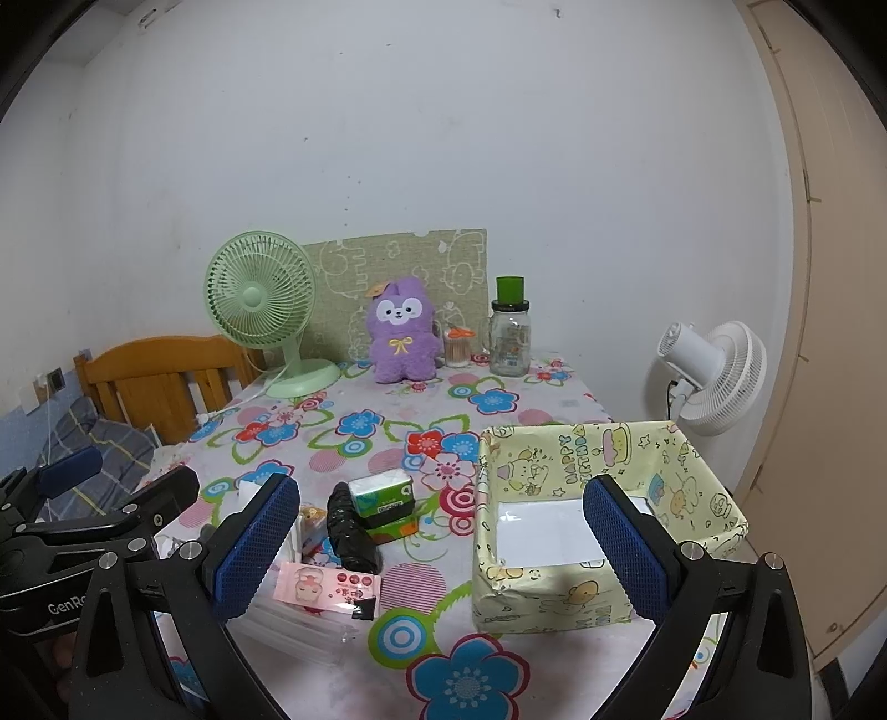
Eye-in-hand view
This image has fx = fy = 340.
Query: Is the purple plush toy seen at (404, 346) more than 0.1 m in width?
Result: yes
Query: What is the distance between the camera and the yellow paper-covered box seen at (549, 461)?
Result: ~0.302 m
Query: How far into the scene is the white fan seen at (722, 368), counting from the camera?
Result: ~0.575 m
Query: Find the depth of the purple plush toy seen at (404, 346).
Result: ~0.642 m
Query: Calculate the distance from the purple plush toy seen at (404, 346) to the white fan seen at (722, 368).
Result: ~0.702 m
